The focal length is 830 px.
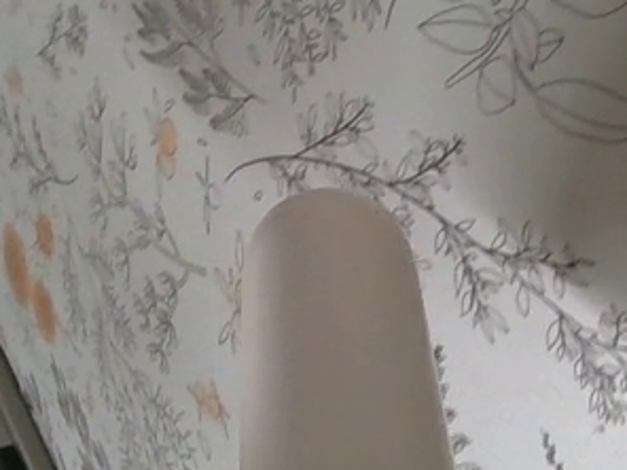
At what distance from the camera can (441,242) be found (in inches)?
6.10

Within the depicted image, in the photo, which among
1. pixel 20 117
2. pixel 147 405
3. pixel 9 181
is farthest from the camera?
pixel 9 181

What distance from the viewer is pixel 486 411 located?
151 mm

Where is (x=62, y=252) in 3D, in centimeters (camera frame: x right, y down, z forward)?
(-10.2, 0.7, 34.0)

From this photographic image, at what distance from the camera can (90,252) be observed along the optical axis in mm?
313

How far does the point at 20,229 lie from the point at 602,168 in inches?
12.58

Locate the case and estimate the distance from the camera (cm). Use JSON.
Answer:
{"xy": [342, 435], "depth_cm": 7.7}

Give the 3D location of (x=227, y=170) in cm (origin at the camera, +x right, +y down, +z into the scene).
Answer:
(-2.2, -1.7, 21.8)

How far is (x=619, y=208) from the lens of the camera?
4.79 inches

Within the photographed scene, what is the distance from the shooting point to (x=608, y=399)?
0.420 ft

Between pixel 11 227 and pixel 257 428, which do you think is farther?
pixel 11 227

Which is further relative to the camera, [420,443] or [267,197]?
[267,197]

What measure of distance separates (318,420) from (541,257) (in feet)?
0.23

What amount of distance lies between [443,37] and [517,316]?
0.05 m

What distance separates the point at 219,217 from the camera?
0.738 feet

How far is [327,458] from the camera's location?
0.249ft

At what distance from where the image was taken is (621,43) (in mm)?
118
